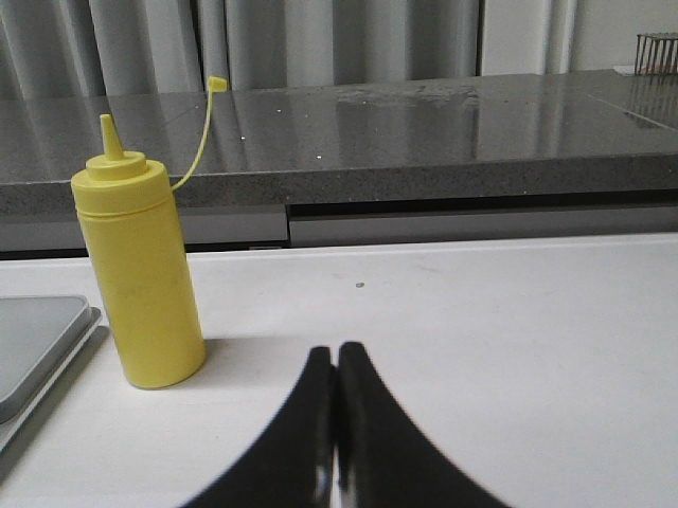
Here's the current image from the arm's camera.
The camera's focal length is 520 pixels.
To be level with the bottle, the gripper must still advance twenty-two centimetres.
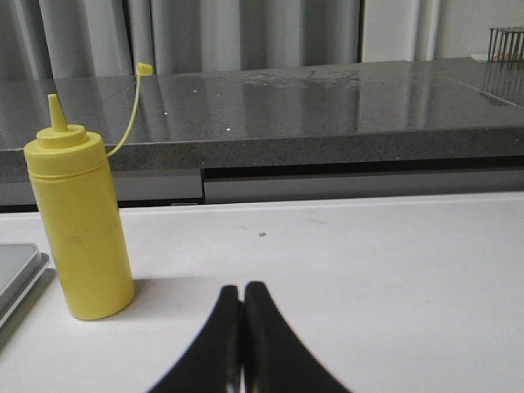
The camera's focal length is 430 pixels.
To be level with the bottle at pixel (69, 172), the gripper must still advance twenty-two centimetres.
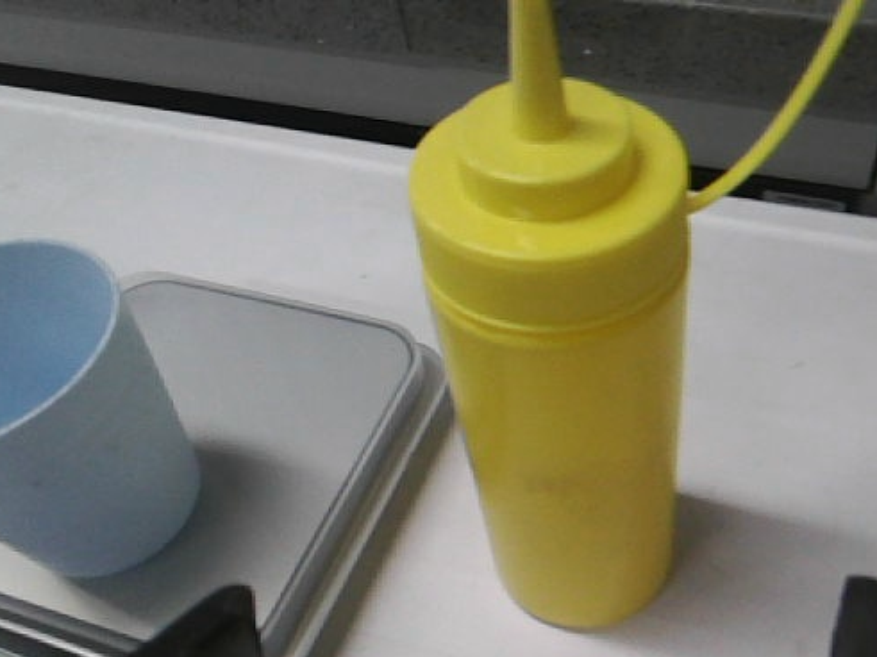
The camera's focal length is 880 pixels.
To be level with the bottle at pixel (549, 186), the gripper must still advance seven centimetres.
